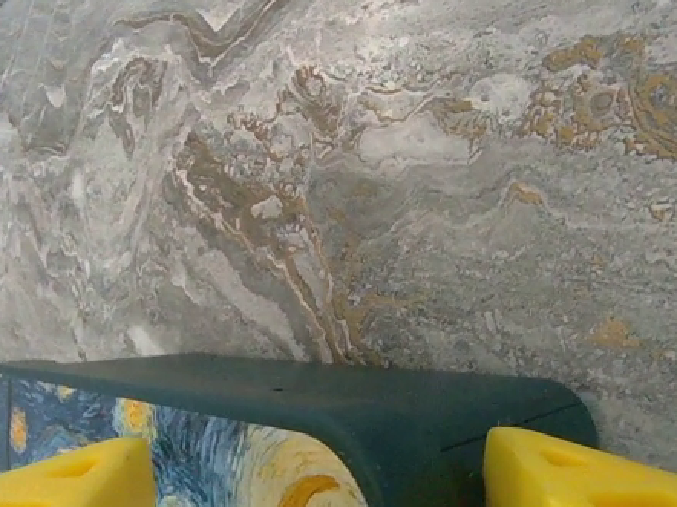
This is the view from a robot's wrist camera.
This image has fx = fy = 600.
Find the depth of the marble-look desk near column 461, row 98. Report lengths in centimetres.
16.5 centimetres
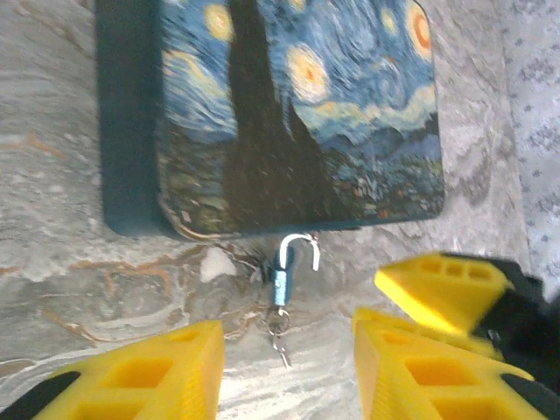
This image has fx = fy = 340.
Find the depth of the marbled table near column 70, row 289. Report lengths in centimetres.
14.0 centimetres
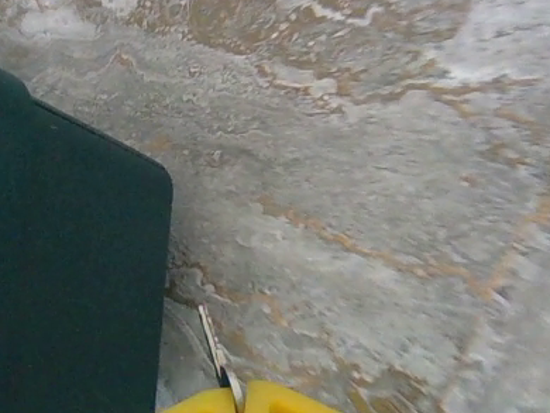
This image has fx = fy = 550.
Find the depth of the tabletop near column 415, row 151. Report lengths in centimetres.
17.3 centimetres
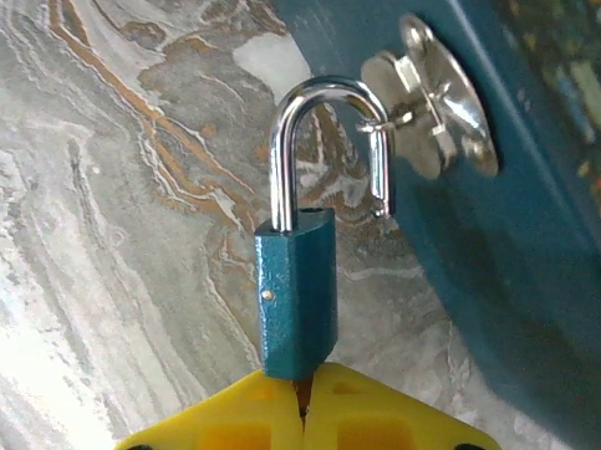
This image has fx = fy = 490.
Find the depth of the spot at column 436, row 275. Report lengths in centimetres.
11.7 centimetres
